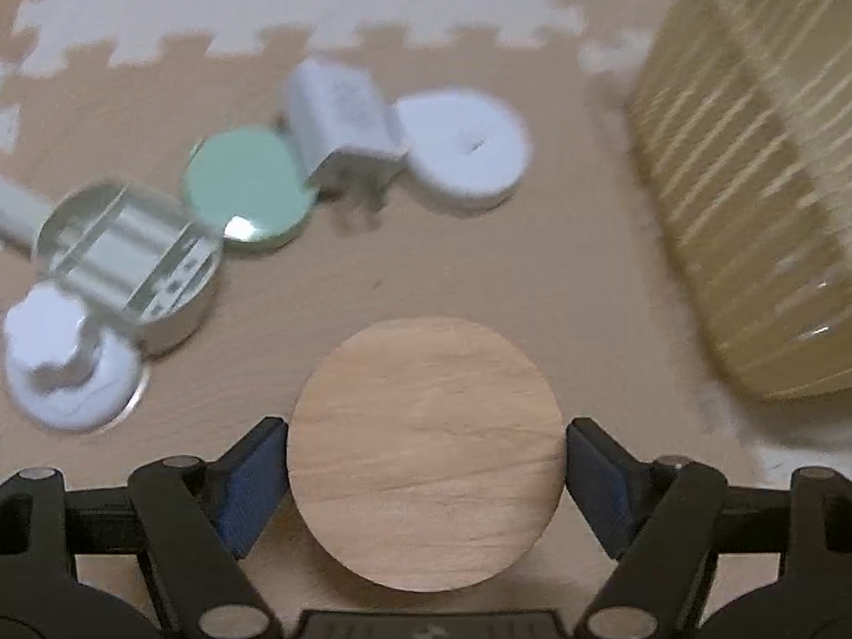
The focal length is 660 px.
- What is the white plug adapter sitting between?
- A green disc and a white disc
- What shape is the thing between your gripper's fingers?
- It is round, like a disc.
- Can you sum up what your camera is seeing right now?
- My gripper is around a round wooden piece, with several small white and green items and a ribbed yellowish container nearby.
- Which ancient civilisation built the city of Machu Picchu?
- Machu Picchu was built by the Inca.
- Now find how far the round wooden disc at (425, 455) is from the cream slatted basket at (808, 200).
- About 5.8 inches apart.
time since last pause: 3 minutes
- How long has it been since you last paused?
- 3 minutes
